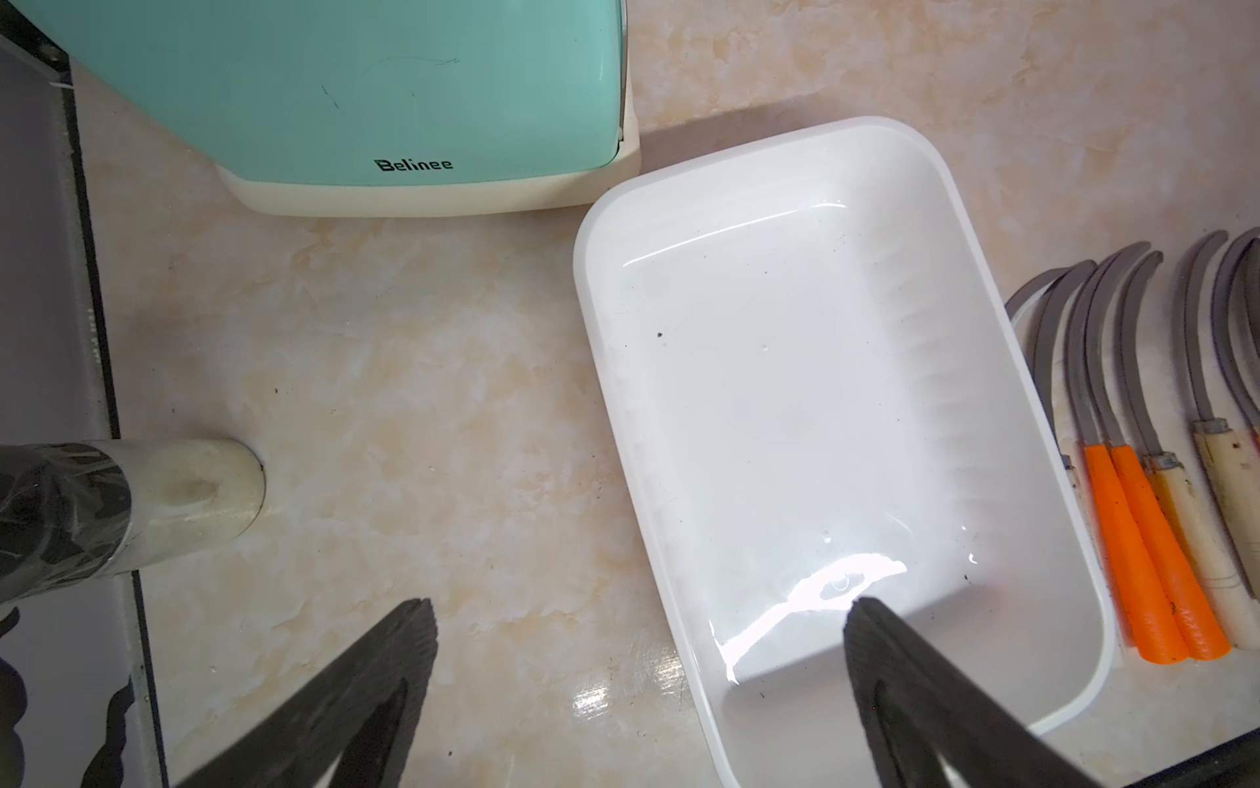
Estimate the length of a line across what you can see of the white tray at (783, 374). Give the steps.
True size: about 25.2 cm
Edges: (638, 519), (1035, 393)
Apparent size = sqrt((1035 - 638)^2 + (519 - 393)^2) = 417 px
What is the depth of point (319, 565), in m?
0.285
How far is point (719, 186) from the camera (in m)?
0.286
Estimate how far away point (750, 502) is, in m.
0.312
